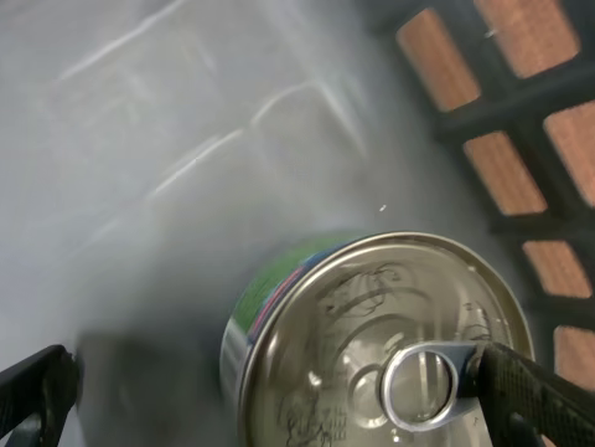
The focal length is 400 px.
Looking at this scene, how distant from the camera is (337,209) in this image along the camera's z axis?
0.405 feet

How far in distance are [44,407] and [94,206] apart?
48 millimetres

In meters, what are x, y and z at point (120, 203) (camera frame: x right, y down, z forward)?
(-0.047, -0.005, 0.104)

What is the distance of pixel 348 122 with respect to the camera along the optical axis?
12.3cm

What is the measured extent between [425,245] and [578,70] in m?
0.05

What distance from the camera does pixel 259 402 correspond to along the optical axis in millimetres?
88

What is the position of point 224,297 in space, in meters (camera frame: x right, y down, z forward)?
(-0.021, 0.021, 0.113)

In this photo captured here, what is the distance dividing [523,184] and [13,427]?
5.00 inches

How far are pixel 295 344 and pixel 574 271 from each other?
7.8cm

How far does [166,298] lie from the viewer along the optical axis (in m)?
0.11

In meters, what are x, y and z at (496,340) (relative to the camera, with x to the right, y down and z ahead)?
(0.049, 0.029, 0.101)

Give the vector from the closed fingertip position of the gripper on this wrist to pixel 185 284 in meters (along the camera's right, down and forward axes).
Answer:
(-0.025, -0.017, 0.014)

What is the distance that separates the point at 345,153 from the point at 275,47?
0.121ft

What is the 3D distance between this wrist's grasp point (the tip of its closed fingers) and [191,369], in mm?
28

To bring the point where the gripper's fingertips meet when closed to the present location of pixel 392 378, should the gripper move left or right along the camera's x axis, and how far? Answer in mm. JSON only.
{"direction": "right", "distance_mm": 27}

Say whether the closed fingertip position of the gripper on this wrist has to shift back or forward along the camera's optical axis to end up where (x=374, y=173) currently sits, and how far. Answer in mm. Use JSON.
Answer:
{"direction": "forward", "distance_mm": 30}

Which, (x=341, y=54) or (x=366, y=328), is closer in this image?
(x=366, y=328)

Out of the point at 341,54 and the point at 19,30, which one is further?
the point at 341,54

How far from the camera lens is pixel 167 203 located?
0.11m

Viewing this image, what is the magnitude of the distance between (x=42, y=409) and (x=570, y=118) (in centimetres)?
12.8

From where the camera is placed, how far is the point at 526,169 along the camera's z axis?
103 mm

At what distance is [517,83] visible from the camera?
9.2 cm

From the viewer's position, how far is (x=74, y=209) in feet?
0.33

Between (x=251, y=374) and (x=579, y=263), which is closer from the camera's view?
(x=251, y=374)

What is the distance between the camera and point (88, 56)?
0.332ft
